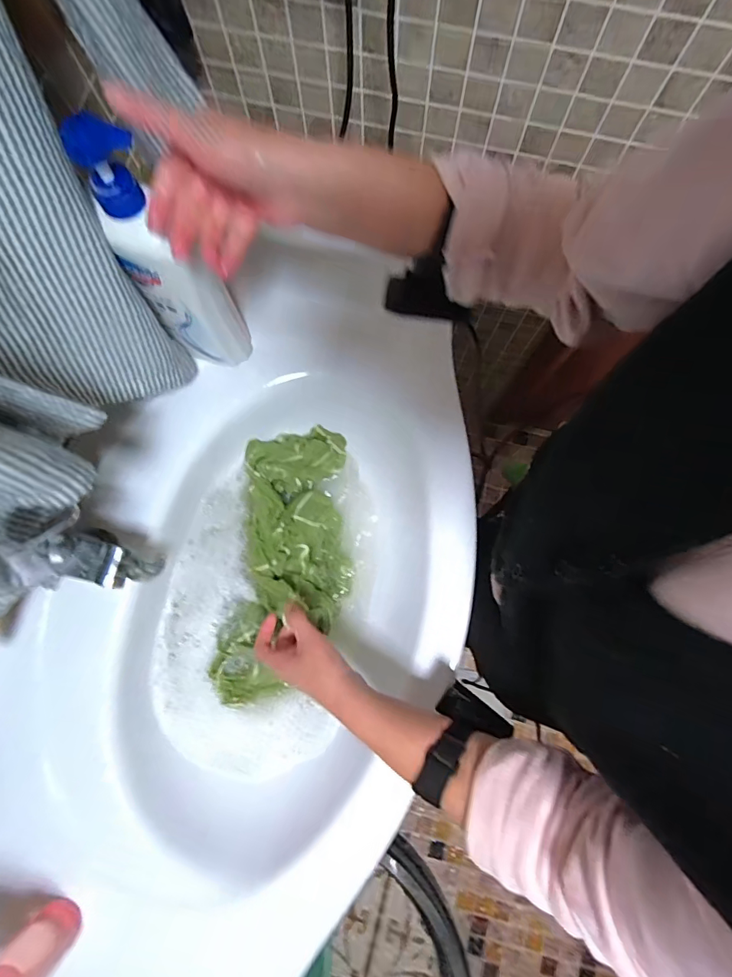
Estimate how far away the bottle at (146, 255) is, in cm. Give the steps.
Endpoints: (72, 115), (229, 366)
Physical size: about 28.2 cm
Size in pixels = sqrt((229 - 72)^2 + (366 - 115)^2) = 296 px
Focal length: about 460 px
Depth = focal length * physical size / size in pixels = 460 * 28.2 / 296 = 43.8 cm
